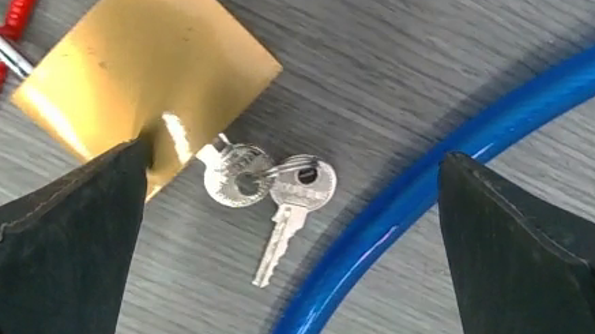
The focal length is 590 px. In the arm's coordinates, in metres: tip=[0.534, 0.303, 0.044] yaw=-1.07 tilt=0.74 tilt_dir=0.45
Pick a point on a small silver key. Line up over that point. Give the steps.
Small silver key: at (236, 180)
Where the gripper would land: (282, 137)
Error right in the picture: about -0.014 m
Error up in the picture: about -0.011 m
Picture right, in the arm's axes = (cos(yaw), sin(yaw)) = (cos(-1.07), sin(-1.07)) = (0.480, -0.877)
Picture up, in the arm's axes = (-sin(yaw), cos(yaw)) = (0.877, 0.480)
Move = error right * picture right + error up * picture up = -0.014 * (0.480, -0.877) + (-0.011) * (0.877, 0.480) = (-0.016, 0.007) m
Goal = tip + move = (0.534, 0.303) + (-0.016, 0.007) = (0.518, 0.310) m
Distance to move = sqrt((-0.016)^2 + 0.007^2) = 0.017 m
Lined up before moving (within 0.02 m)? 0.017 < 0.02, so yes
